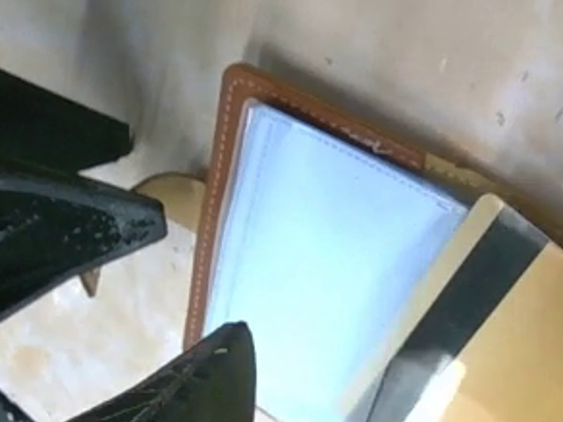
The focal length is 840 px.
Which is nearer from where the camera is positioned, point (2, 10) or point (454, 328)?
point (454, 328)

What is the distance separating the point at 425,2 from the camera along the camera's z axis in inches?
7.48

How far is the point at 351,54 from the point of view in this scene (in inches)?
8.16

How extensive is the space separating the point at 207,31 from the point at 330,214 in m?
0.063

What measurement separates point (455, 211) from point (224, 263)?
0.245 feet

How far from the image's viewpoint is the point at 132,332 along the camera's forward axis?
300 millimetres

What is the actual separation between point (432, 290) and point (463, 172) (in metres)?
0.030

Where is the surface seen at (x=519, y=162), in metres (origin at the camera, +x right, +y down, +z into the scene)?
(0.055, -0.011, 0.188)

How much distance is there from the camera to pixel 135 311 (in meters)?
0.295

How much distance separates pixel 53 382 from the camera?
0.341 meters

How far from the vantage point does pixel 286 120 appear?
0.684 ft

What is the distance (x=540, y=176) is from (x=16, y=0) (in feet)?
0.579

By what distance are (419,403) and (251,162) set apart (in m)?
0.076

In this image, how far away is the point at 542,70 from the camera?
0.582 feet

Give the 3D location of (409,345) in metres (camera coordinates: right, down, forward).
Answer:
(0.033, 0.034, 0.211)

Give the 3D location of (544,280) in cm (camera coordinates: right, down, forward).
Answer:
(5.9, 1.5, 17.9)

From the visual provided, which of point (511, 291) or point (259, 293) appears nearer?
point (511, 291)

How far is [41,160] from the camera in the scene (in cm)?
25.1

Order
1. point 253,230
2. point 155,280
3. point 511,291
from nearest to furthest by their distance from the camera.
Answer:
point 511,291, point 253,230, point 155,280

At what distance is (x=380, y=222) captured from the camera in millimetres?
205

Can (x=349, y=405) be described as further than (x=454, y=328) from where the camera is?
Yes

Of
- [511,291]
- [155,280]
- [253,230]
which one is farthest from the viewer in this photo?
[155,280]

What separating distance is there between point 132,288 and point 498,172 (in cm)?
14.5
